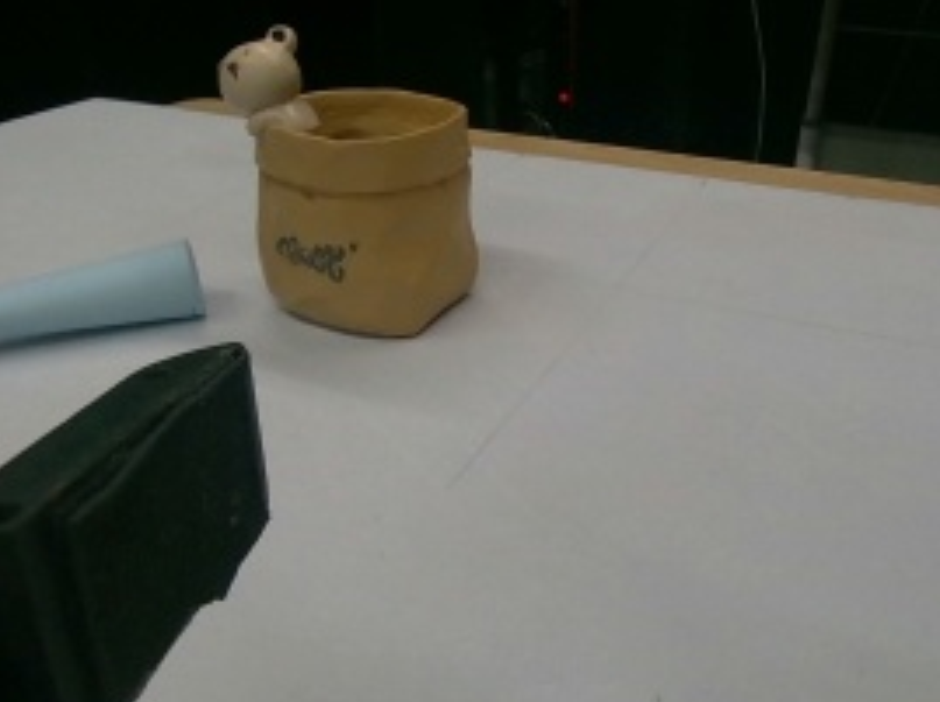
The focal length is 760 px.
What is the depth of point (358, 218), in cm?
26.0
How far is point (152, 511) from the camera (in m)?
0.069
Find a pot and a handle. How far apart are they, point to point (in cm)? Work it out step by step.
Pot: pixel (365, 221), depth ≈ 26.1 cm
Handle: pixel (19, 309), depth ≈ 27.9 cm
Gap across the image ≈ 13.6 cm
Depth gap = 27.9 - 26.1 = 1.8 cm
Straight-line distance = √(gap across the image² + depth gap²) = √(13.6² + 1.8²) = 13.7 cm
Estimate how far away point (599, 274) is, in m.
0.331
